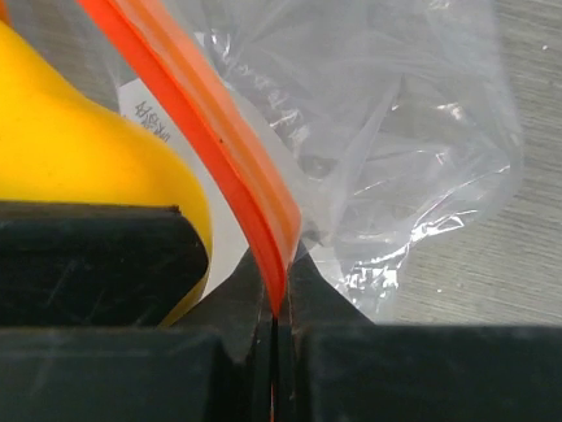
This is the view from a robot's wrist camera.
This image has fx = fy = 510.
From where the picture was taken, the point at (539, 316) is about 0.300 metres away.
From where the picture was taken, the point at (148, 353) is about 0.034 metres away.
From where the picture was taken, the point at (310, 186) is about 0.307 metres away.
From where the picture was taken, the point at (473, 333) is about 0.035 metres away.
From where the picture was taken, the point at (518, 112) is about 0.290 metres away.
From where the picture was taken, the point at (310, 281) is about 0.106 metres away.
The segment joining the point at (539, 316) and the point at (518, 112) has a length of 0.120 metres.
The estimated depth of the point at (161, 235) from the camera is 0.084 metres.
